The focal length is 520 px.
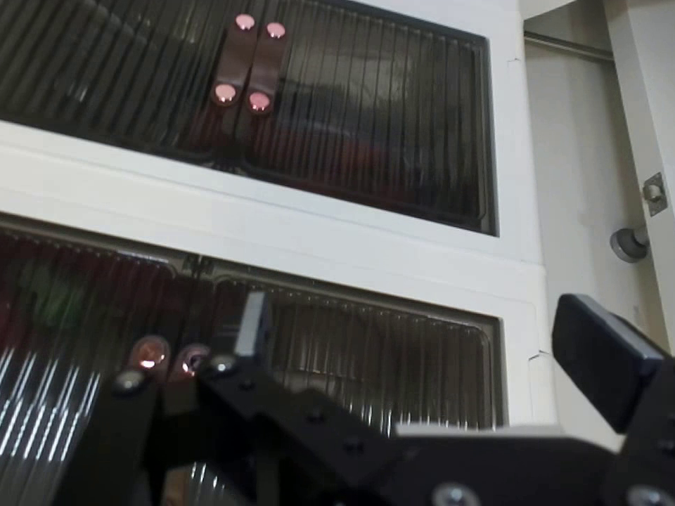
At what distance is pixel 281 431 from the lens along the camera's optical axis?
8.9 centimetres

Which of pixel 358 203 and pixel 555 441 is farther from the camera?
pixel 358 203

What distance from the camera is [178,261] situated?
0.298 metres

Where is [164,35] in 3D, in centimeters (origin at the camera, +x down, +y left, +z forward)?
(-15.8, 12.5, 36.8)

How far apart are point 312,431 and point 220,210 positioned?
244 millimetres

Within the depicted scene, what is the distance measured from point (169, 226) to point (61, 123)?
99 millimetres

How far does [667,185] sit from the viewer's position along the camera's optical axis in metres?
0.683

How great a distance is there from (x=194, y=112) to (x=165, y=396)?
0.909 ft

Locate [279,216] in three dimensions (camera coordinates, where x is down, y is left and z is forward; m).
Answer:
(-0.023, 0.037, 0.323)

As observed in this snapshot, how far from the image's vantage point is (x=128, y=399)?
99mm

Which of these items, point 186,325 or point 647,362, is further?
point 186,325

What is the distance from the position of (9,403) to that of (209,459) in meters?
0.196

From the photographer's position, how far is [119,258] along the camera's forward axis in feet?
0.960

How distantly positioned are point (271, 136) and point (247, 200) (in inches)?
2.23

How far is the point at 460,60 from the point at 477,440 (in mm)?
398

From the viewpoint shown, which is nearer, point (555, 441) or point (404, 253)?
point (555, 441)

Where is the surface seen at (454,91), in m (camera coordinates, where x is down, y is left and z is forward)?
(-0.130, -0.093, 0.418)

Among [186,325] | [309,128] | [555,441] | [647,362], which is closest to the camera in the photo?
[555,441]

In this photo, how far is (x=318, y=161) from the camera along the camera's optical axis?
0.354m

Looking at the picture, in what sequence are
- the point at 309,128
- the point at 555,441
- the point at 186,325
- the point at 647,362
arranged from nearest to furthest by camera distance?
the point at 555,441
the point at 647,362
the point at 186,325
the point at 309,128

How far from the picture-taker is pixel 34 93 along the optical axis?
32.1 centimetres

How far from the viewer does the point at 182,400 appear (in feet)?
0.355

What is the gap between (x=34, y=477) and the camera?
0.792 ft
